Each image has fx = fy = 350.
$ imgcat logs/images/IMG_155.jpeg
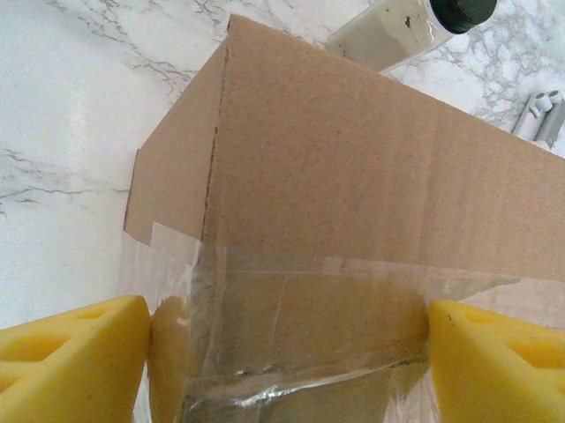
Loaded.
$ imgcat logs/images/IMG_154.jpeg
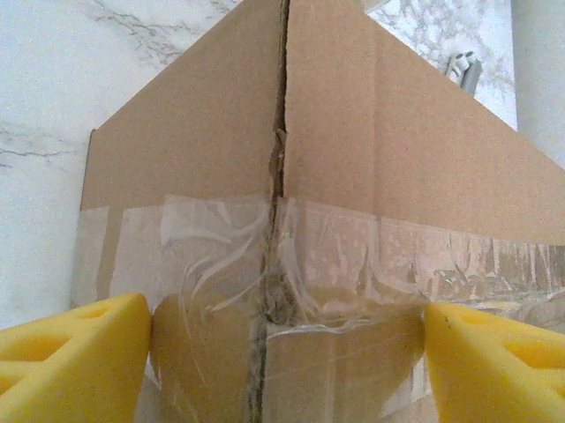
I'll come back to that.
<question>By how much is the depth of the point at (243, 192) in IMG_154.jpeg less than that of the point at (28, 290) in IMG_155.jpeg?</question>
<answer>10.6 cm</answer>
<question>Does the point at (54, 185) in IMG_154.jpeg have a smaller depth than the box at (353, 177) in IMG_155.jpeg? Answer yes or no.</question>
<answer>no</answer>
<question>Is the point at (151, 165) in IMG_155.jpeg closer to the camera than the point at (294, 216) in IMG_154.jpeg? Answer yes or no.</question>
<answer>no</answer>
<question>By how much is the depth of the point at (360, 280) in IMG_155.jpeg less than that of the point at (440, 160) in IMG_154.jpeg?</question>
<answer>3.0 cm</answer>
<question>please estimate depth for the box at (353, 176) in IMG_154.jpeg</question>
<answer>7.9 cm</answer>
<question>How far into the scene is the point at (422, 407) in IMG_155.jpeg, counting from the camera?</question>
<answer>8.9 cm</answer>
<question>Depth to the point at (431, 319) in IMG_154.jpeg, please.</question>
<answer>8.8 cm</answer>
